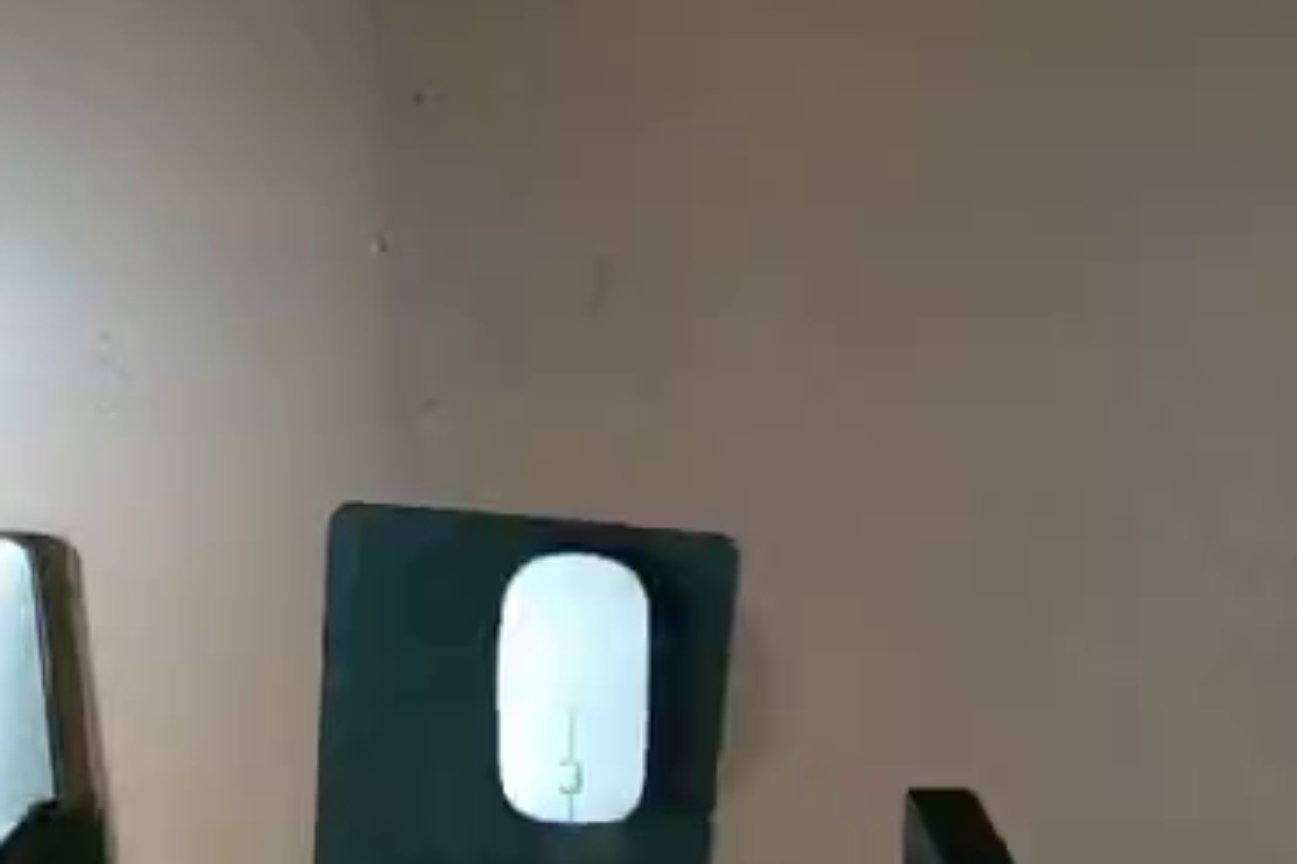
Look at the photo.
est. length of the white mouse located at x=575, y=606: 11.0 cm
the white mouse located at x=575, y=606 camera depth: 52.2 cm
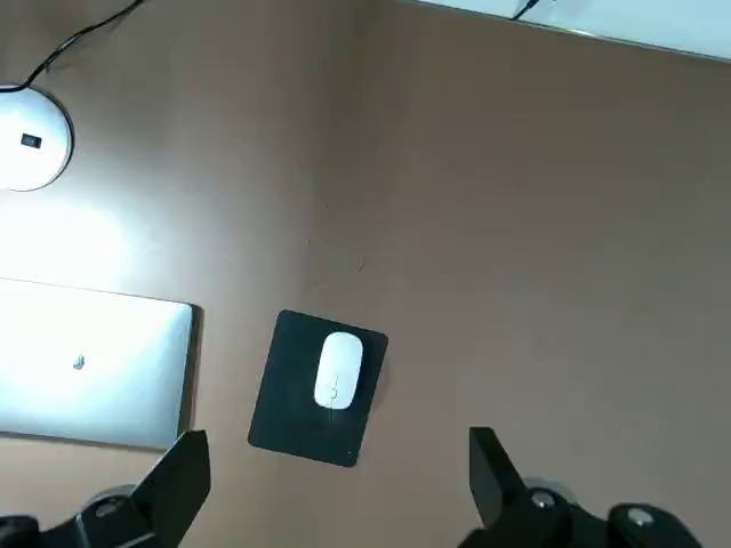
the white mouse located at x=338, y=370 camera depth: 63.1 cm
